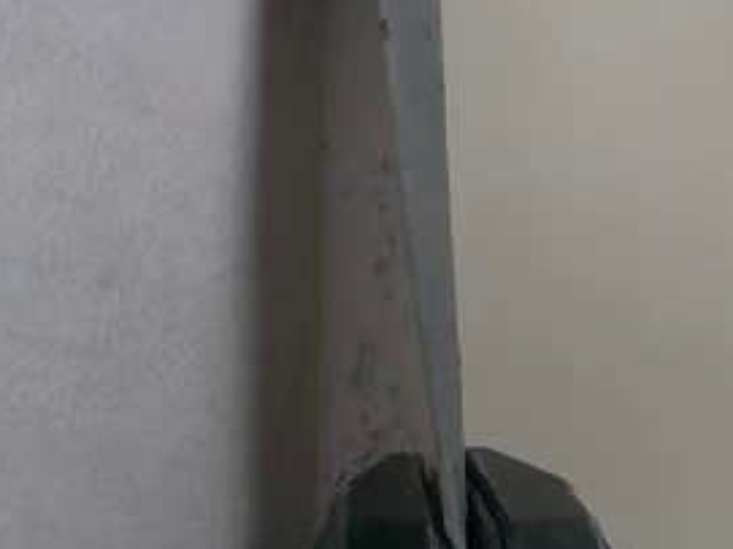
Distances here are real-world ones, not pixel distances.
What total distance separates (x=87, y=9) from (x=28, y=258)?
0.038 meters

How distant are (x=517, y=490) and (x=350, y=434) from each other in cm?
2.0

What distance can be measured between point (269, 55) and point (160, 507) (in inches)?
2.54

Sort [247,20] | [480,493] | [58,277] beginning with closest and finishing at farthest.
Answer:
[480,493]
[58,277]
[247,20]

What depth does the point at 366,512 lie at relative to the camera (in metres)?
0.078

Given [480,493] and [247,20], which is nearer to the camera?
[480,493]

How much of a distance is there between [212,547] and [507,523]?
28 mm

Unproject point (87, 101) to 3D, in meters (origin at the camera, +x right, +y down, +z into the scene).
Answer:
(-0.032, -0.020, 0.124)

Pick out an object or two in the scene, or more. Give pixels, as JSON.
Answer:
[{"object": "case", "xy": [404, 147]}]

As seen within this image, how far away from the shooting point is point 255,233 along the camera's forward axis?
119mm

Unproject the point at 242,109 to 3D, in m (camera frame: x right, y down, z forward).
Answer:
(-0.015, -0.019, 0.130)

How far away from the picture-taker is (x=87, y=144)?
0.394 feet

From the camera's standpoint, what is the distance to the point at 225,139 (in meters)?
0.127

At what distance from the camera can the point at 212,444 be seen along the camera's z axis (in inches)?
3.93

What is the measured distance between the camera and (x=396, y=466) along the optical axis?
8.6 cm

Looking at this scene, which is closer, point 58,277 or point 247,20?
point 58,277

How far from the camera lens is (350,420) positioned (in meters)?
0.101

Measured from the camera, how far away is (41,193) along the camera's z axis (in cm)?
11.4
